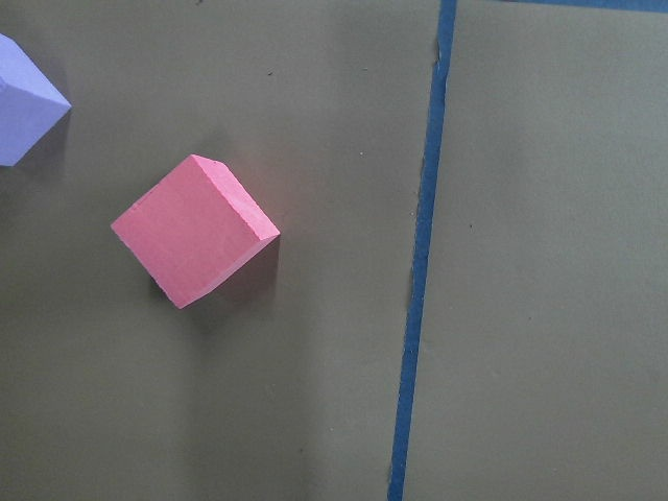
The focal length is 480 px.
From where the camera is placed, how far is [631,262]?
31.2 cm

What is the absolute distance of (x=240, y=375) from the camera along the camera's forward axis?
333 millimetres

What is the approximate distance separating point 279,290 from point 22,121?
193mm

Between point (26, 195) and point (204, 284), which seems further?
point (26, 195)

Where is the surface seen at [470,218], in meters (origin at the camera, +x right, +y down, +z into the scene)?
(0.088, -0.020, 0.316)

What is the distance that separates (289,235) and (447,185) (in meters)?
0.109

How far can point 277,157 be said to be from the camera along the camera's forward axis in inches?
12.57

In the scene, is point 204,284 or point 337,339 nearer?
point 204,284

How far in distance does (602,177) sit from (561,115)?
0.159 feet

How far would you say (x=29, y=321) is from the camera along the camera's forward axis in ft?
1.110

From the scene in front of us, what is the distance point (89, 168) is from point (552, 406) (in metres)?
0.351

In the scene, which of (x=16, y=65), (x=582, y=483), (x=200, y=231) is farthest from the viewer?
(x=582, y=483)

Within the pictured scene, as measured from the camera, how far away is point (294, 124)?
1.040 ft

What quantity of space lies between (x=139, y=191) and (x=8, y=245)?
4.00 inches

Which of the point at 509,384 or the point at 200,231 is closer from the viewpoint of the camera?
the point at 200,231

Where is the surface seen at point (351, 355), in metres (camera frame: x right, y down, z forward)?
(0.011, 0.072, 0.328)

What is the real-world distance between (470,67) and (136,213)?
0.222m

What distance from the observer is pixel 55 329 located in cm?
33.8

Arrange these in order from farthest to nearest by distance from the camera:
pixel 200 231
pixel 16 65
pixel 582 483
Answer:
1. pixel 582 483
2. pixel 16 65
3. pixel 200 231

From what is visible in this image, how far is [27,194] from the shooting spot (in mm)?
331

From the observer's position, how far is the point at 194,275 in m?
0.267

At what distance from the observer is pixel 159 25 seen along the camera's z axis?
1.038 ft

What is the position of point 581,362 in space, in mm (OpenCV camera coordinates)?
(163, 75, 320)
